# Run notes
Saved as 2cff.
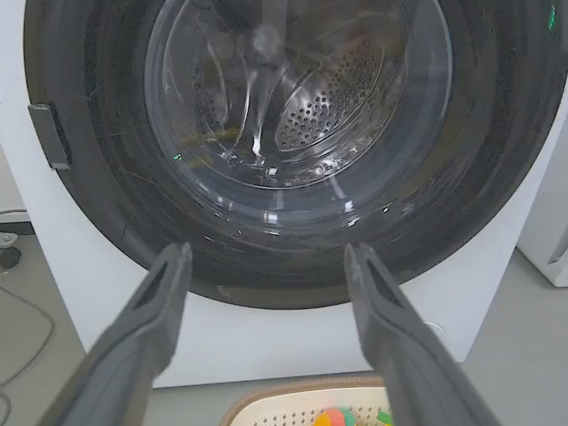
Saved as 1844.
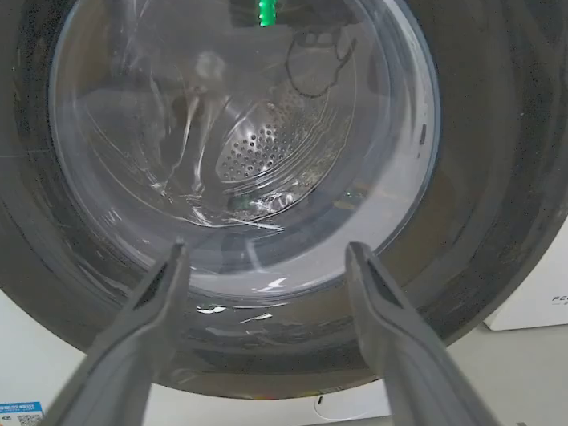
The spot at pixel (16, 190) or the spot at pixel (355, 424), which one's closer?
The spot at pixel (16, 190).
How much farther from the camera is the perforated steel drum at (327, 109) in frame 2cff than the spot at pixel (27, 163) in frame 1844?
0.132 metres.
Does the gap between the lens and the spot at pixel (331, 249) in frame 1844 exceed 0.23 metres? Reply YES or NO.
YES.
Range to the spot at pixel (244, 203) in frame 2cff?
0.485 metres.
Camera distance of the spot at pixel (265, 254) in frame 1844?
0.438 metres.
